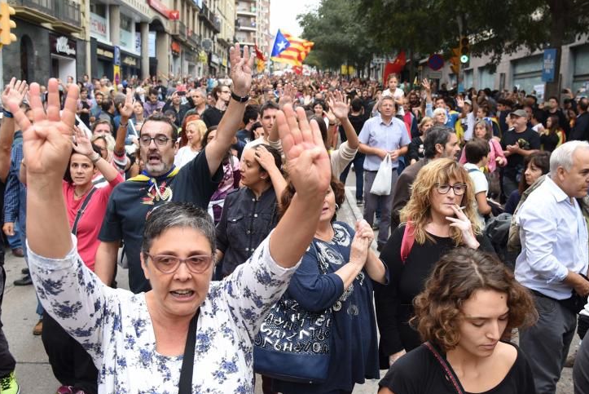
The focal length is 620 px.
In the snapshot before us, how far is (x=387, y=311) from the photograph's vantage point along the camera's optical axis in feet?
11.1

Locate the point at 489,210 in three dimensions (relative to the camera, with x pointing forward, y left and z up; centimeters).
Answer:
(533, -169, -11)

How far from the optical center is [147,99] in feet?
60.5

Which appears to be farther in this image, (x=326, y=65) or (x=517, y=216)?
(x=326, y=65)

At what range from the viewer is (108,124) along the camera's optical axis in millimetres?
7008

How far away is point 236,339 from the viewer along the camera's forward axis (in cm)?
210

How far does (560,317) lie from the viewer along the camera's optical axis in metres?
3.61

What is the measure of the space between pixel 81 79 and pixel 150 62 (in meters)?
20.0

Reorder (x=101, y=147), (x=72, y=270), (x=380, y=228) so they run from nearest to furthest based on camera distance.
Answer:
(x=72, y=270), (x=101, y=147), (x=380, y=228)

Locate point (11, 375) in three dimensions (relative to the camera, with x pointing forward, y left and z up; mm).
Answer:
(4569, 2001, -1268)

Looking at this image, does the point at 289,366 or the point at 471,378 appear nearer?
the point at 471,378

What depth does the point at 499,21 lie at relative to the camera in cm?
1792

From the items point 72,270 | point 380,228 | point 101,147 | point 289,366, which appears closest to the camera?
point 72,270

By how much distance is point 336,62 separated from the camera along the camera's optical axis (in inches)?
2360

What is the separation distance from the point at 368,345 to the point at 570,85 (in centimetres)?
2878

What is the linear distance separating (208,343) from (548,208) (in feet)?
7.64

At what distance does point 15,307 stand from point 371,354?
4.54 m

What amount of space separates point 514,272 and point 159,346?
2782 mm

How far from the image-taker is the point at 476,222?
11.7ft

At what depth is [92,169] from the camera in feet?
15.4

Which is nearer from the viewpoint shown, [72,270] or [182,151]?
[72,270]

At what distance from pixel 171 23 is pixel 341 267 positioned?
49.9 meters

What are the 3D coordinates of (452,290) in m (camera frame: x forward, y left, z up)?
(2.26, -0.58, -0.34)
